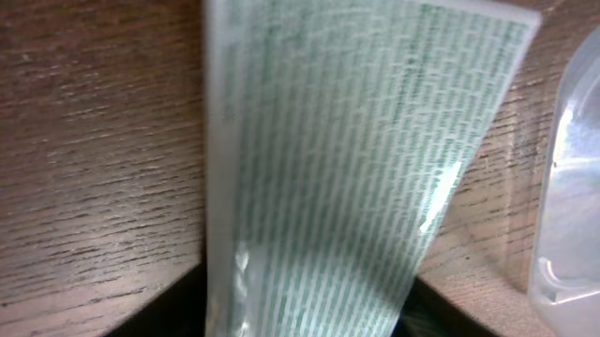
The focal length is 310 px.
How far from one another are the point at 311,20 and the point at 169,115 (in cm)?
4.0

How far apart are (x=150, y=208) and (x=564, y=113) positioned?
0.120 metres

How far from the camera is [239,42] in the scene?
0.064 m

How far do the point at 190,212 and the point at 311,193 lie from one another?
0.115ft

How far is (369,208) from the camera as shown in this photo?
8.7 centimetres

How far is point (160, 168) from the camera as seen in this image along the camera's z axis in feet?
0.260

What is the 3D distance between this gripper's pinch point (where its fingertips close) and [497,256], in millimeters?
75

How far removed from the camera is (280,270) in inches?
3.52

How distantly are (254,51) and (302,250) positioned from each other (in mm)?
55

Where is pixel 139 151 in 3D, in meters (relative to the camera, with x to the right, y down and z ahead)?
(-0.041, -0.005, 0.076)

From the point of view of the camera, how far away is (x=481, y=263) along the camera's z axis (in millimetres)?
112

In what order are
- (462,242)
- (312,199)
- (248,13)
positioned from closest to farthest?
(248,13) < (312,199) < (462,242)

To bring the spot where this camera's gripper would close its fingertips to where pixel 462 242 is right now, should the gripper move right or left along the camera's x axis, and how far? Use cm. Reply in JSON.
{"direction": "right", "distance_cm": 5.7}

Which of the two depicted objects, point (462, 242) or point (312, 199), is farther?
point (462, 242)

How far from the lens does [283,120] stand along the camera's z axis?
2.86 inches

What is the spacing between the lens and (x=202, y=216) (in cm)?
8.7

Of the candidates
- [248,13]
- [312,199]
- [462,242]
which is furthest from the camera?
[462,242]

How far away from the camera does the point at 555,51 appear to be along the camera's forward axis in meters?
0.077

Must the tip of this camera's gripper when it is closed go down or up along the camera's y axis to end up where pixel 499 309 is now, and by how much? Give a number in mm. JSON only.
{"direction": "down", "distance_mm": 25}

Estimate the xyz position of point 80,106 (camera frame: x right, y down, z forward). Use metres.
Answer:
(-0.051, -0.015, 0.070)

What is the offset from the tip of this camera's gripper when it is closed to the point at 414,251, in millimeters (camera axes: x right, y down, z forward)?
(39, -6, 6)

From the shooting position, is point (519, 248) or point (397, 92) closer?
point (397, 92)

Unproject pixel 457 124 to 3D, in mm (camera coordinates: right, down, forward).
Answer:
(42, -12, 81)

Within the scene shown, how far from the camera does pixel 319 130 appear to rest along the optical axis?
75 millimetres

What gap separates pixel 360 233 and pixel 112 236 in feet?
0.237

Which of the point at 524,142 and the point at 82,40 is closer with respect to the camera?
the point at 82,40
